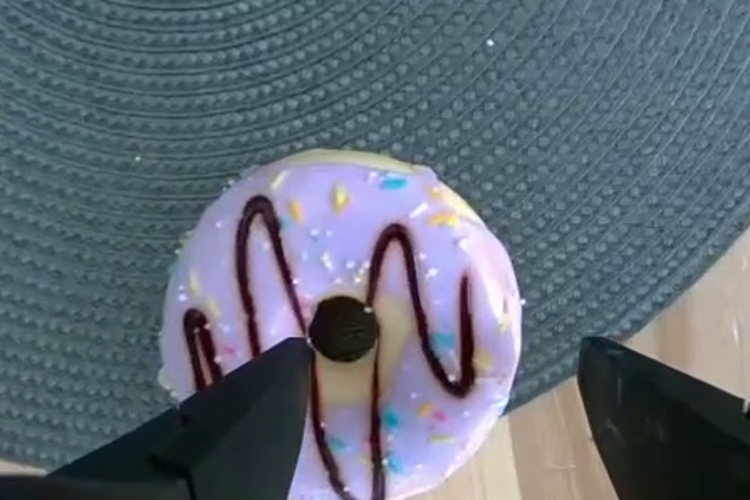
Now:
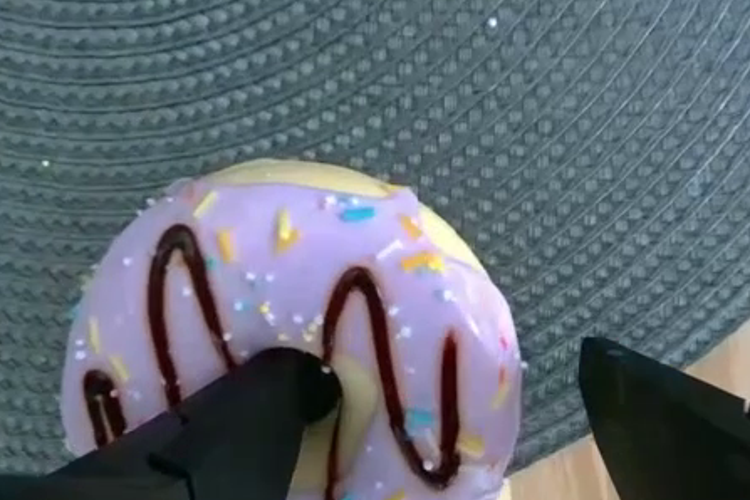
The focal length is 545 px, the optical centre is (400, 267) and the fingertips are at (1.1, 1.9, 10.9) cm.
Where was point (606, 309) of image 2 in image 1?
[587, 269]
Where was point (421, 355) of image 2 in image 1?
[444, 290]
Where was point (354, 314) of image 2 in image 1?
[393, 260]
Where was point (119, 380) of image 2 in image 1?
[212, 316]
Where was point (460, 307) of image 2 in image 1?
[473, 253]
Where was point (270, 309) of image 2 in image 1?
[329, 258]
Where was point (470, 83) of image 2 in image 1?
[473, 89]
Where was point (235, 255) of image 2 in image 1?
[303, 217]
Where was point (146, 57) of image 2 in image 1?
[219, 74]
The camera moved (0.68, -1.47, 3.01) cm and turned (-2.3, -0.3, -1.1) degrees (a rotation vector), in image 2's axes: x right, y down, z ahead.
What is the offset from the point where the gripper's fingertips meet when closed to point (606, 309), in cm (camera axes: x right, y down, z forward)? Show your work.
Same point in image 1: (587, 269)
Lens distortion: small
With the camera's turn undone = (587, 269) rotated by (2.3, 0.3, 1.1) degrees = (590, 251)
Shift in y = 251 - 309 = -58 px
Pixels from centre = 251 - 267 = -16 px
Depth = (focal length * move down - pixels from centre * move ahead) / shift = (545 * (-1.47) - (-16) * 3.01) / (-58) = (-801.15 - (-48.16)) / (-58) = -752.99 / (-58) = 13.0 cm
Right of the camera = (x - centre x) * depth / focal length = (606 - 400) * 13.0 / 545 = 4.9 cm
Down from the camera = (y - centre y) * depth / focal length = (309 - 267) * 13.0 / 545 = 1.0 cm
Offset = (right, down, depth) - fingertips = (4.9, 1.0, 13.0) - (1.1, 1.9, 10.9) = (3.8, -0.9, 2.1) cm
Is that point where the fingertips would close? no
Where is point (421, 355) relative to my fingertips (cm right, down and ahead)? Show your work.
Same point in image 1: (444, 290)
Lens distortion: small
With the camera's turn undone = (444, 290) rotated by (2.3, 0.3, 1.1) degrees = (447, 269)
Shift in y = 269 - 355 = -86 px
Pixels from centre = 269 - 267 = 2 px
Depth = (focal length * move down - pixels from centre * move ahead) / shift = (545 * (-1.47) - 2 * 3.01) / (-86) = (-801.15 - 6.02) / (-86) = -807.17 / (-86) = 9.4 cm
Right of the camera = (x - centre x) * depth / focal length = (421 - 400) * 9.4 / 545 = 0.4 cm
Down from the camera = (y - centre y) * depth / focal length = (355 - 267) * 9.4 / 545 = 1.5 cm
Offset = (right, down, depth) - fingertips = (0.4, 1.5, 9.4) - (1.1, 1.9, 10.9) = (-0.7, -0.4, -1.5) cm
Is that point where the fingertips would close? yes
